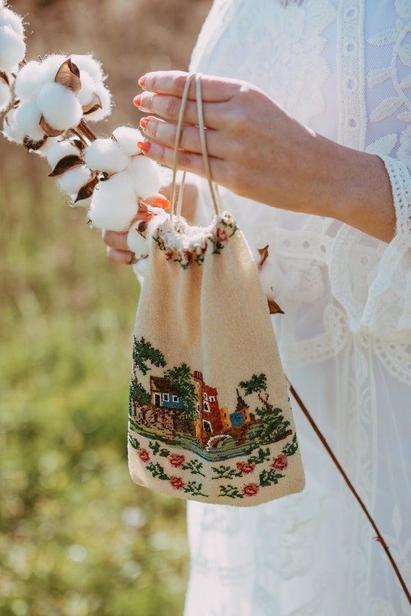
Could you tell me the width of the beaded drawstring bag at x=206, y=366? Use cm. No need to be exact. around 11 centimeters
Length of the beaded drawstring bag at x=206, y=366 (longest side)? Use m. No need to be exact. around 0.31 meters
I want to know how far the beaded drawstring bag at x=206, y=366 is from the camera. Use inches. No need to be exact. around 26 inches
